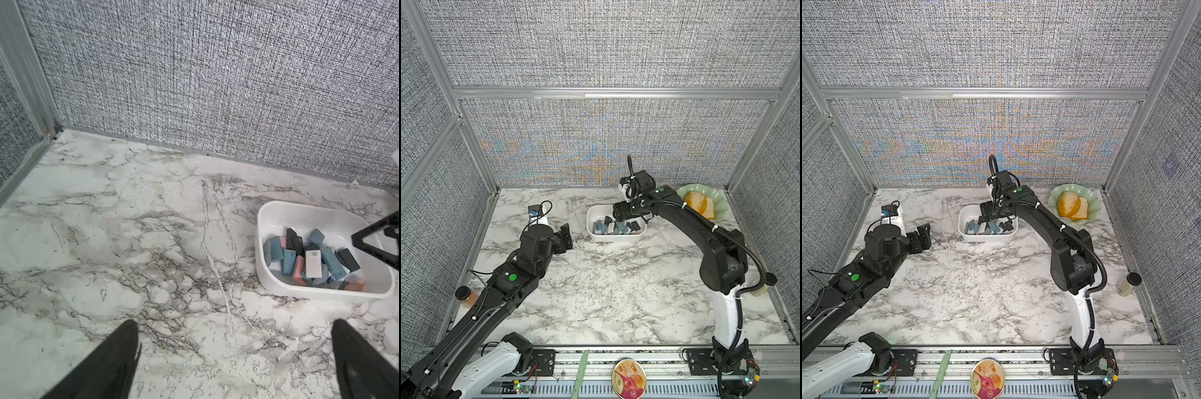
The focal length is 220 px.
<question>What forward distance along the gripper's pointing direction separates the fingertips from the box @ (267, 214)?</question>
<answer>About 320 millimetres.</answer>
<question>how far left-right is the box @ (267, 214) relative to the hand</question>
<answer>73 millimetres to the right.</answer>
